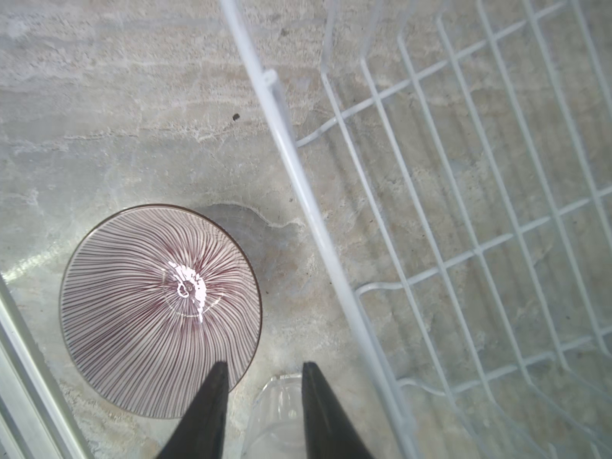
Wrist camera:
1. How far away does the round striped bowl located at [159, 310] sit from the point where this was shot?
By my estimate, the round striped bowl located at [159, 310] is 16.0 cm from the camera.
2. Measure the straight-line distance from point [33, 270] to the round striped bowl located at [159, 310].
Straight-line distance, point [33, 270] to the round striped bowl located at [159, 310]: 11.4 cm.
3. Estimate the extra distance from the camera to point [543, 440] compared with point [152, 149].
In this image, point [543, 440] is behind point [152, 149] by roughly 5.8 cm.
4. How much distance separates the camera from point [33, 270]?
Point [33, 270] has a depth from the camera of 16.8 cm.
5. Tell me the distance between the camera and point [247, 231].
The scene depth at point [247, 231] is 18.8 cm.
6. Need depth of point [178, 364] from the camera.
The distance between the lens and point [178, 364] is 15.3 cm.
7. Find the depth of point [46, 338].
The scene depth at point [46, 338] is 17.3 cm.
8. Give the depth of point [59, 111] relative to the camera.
Point [59, 111] has a depth from the camera of 16.3 cm.
